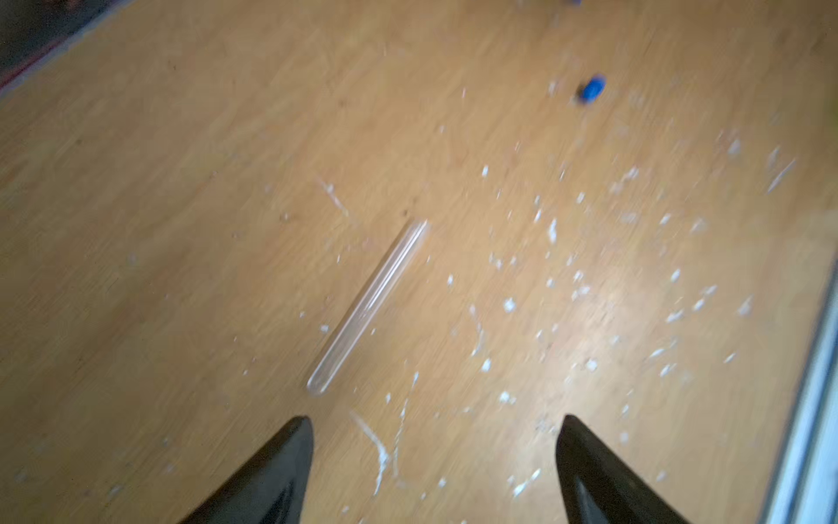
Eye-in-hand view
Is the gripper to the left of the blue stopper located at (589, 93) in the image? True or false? True
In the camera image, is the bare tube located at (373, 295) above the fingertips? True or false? True
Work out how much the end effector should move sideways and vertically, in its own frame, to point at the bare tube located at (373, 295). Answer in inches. 1.8 in left, 1.6 in down
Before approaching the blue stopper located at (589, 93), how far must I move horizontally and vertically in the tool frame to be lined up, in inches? 6.3 in right, 3.9 in up
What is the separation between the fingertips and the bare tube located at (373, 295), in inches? ~6.0 in
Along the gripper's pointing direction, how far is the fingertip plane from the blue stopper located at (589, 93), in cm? ~27.3 cm
